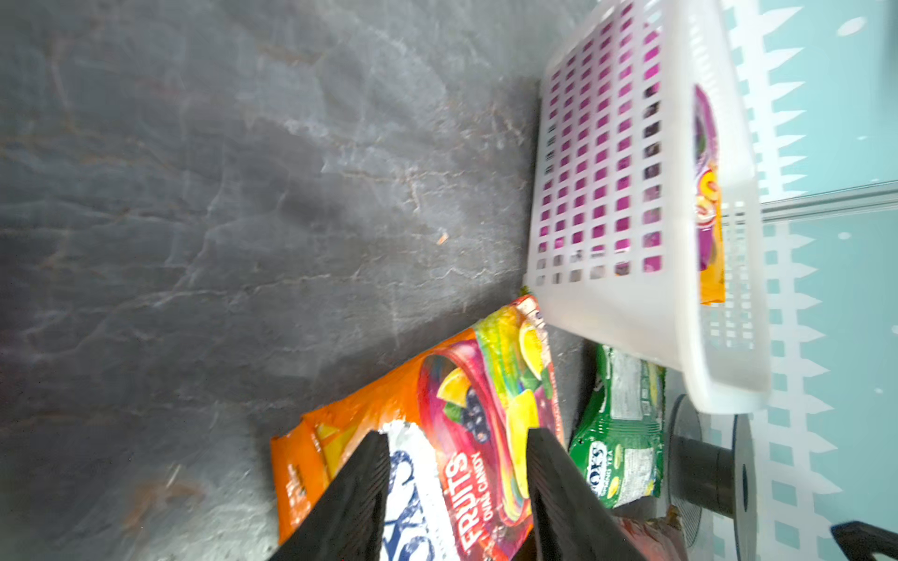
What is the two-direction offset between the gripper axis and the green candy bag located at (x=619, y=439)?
right by 14.0 centimeters; down by 15.0 centimeters
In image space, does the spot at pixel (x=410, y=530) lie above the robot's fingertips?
no
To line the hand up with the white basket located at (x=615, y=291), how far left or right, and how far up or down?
right by 7.7 centimeters; up by 1.3 centimeters
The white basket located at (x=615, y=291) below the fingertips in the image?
no
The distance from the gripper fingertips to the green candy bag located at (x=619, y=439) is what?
approx. 23.5 centimeters
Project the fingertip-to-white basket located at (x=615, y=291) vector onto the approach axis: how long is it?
approx. 6.7 centimeters
